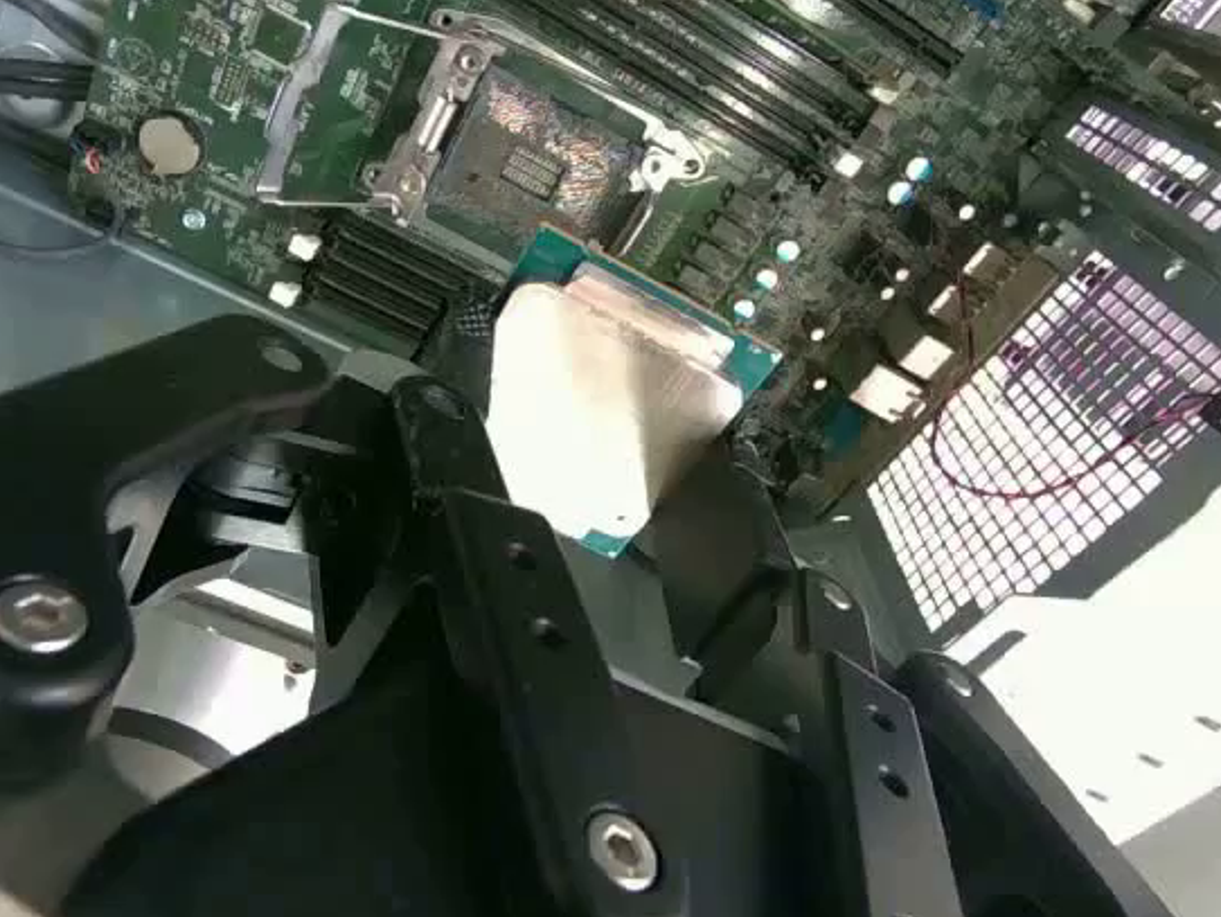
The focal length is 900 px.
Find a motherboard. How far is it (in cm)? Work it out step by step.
Position in the image: (789, 118)
Opposite edges: (127, 216), (1082, 216)
Apparent span = 1082 - 127 = 955 px
Real span ≈ 32.9 cm
Depth = focal length · real span / apparent span = 900 · 32.9 / 955 = 31.0 cm
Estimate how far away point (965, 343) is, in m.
0.314
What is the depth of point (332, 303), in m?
0.337
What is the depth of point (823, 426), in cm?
36.3
